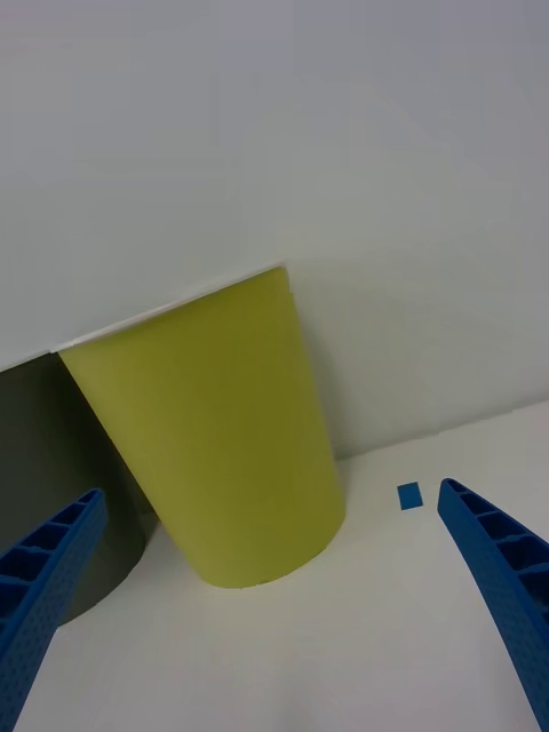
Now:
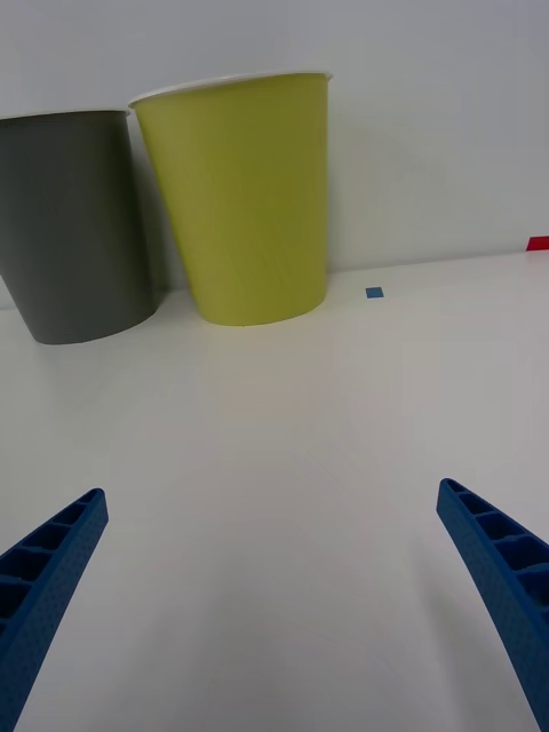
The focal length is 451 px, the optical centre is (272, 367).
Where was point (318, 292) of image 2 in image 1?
[333, 515]
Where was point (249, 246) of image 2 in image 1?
[223, 495]
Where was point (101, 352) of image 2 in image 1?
[58, 661]
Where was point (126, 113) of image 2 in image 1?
[68, 346]
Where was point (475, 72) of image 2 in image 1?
[467, 205]
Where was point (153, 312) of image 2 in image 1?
[139, 558]
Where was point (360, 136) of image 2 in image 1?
[349, 301]
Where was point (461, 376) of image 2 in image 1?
out of view
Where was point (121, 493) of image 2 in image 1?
out of view
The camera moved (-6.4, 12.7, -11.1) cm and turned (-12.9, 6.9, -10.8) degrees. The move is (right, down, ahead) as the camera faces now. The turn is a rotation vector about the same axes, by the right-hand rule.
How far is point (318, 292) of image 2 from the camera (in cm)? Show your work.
Same point in image 1: (333, 515)
Lens distortion: small
With the camera's turn undone = (333, 515) rotated by (12.9, -6.9, 10.8) degrees = (259, 412)
Parallax in y = 412 - 292 = 120 px
Pixels from centre = 412 - 367 = 45 px
Depth = (focal length · move down - pixels from centre · move ahead) / parallax = (451 · 12.7 - 45 · (-11.1)) / 120 = (5727.7 - (-499.5)) / 120 = 6227.2 / 120 = 51.9 cm
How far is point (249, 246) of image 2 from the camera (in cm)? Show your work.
Same point in image 1: (223, 495)
Lens distortion: small
With the camera's turn undone = (223, 495) rotated by (12.9, -6.9, 10.8) degrees = (156, 376)
Parallax in y = 376 - 246 = 130 px
Pixels from centre = 376 - 367 = 9 px
Depth = (focal length · move down - pixels from centre · move ahead) / parallax = (451 · 12.7 - 9 · (-11.1)) / 130 = (5727.7 - (-99.9)) / 130 = 5827.6 / 130 = 44.8 cm
